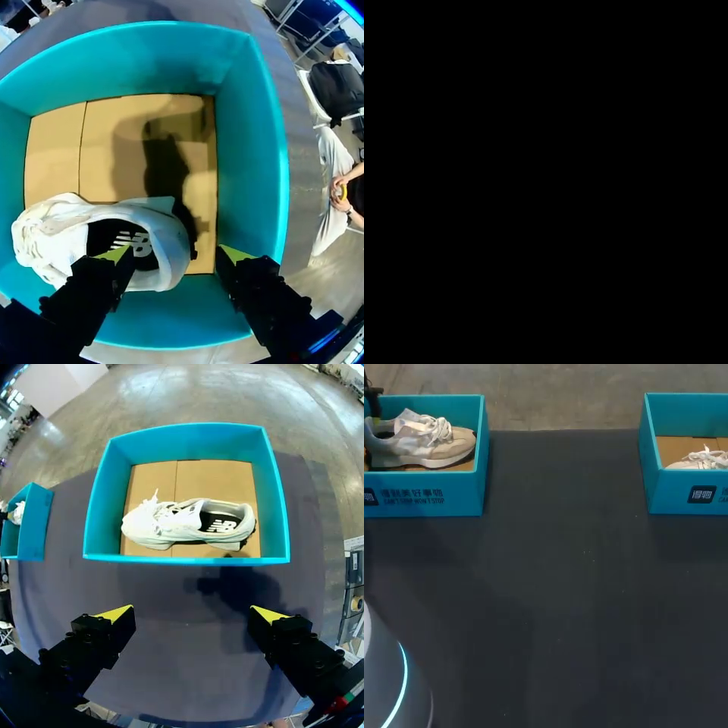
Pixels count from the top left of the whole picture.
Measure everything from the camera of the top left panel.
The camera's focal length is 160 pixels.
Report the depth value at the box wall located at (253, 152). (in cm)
Looks like 13.0 cm.
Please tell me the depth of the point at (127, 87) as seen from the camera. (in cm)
About 19.4 cm from the camera.
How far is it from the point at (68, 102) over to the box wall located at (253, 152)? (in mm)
My estimate is 284 mm.
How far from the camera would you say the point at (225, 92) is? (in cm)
About 18.0 cm from the camera.
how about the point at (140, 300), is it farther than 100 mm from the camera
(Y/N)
Y.
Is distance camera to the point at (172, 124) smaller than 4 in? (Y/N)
N.
